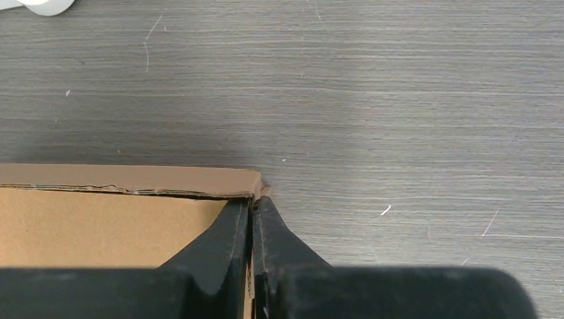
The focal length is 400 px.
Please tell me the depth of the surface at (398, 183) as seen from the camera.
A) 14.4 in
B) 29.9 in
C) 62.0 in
A
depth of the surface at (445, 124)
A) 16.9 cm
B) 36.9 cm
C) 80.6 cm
B
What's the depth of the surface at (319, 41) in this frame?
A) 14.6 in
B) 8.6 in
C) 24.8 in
A
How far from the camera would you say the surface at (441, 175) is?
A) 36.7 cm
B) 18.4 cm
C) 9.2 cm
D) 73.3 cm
A
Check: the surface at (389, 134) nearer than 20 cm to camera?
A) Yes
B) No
B
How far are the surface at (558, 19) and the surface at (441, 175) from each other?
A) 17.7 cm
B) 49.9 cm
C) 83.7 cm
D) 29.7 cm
A
